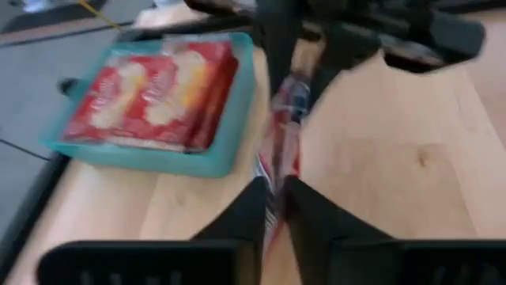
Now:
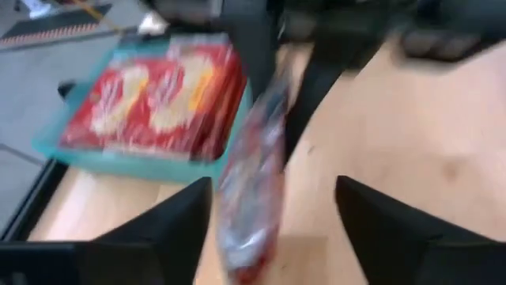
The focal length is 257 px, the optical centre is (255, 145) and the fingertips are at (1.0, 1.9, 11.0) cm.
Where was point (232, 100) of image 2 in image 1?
[223, 95]
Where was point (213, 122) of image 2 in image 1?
[204, 116]
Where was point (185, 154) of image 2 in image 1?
[179, 145]
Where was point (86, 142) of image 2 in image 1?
[87, 136]
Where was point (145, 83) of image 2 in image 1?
[141, 80]
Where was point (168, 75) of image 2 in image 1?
[162, 72]
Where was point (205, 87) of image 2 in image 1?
[198, 83]
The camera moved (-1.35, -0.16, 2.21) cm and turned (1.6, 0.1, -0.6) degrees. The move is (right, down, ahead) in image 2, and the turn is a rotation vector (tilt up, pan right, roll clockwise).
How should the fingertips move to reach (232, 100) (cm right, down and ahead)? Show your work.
Same point in image 1: (223, 95)
Lens distortion: small
With the camera's turn undone = (223, 95) rotated by (-1.6, -0.1, 0.6) degrees = (223, 102)
Parallax in x = 223 - 232 = -9 px, too small to triangulate
Depth by eye ≈ 27.4 cm
Right of the camera = (x - centre x) * depth / focal length = (232 - 255) * 27.4 / 257 = -2.5 cm
Down from the camera = (y - centre y) * depth / focal length = (100 - 145) * 27.4 / 257 = -4.8 cm
Offset = (right, down, depth) - fingertips = (-2.5, -4.8, 27.4) - (1.0, 1.9, 11.0) = (-3.5, -6.7, 16.4) cm
If I closed now, would that point be between the fingertips? no
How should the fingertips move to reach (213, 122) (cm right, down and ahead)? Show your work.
Same point in image 1: (204, 116)
Lens distortion: small
With the camera's turn undone = (204, 116) rotated by (-1.6, -0.1, 0.6) degrees = (204, 123)
Parallax in x = 204 - 213 = -9 px, too small to triangulate
Depth by eye ≈ 25.6 cm
Right of the camera = (x - centre x) * depth / focal length = (213 - 255) * 25.6 / 257 = -4.2 cm
Down from the camera = (y - centre y) * depth / focal length = (122 - 145) * 25.6 / 257 = -2.3 cm
Offset = (right, down, depth) - fingertips = (-4.2, -2.3, 25.6) - (1.0, 1.9, 11.0) = (-5.2, -4.2, 14.6) cm
If I closed now, would that point be between the fingertips? no
